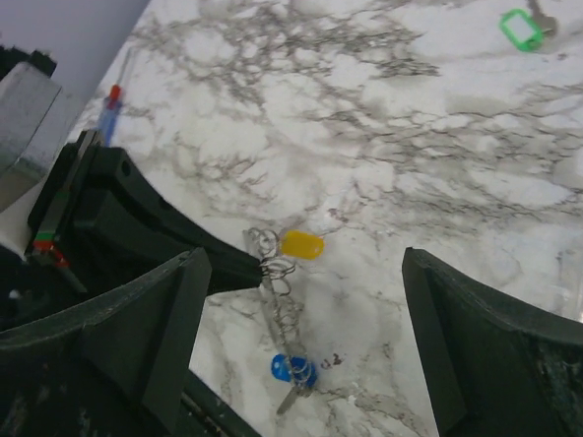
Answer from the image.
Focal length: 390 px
A horizontal line sweeps up the photo from the bottom edge. Which of the green tag located at (x=522, y=31) or the yellow key located at (x=298, y=244) does it touch first?
Answer:
the yellow key
Suppose the green tag located at (x=522, y=31) got nudged directly toward the yellow key located at (x=298, y=244). Would it move to the right or left in the image?
Answer:
left
If the green tag located at (x=522, y=31) is struck on the side facing toward the yellow key located at (x=298, y=244), which way does it get knocked from the camera's view, right or left?
Answer:
right
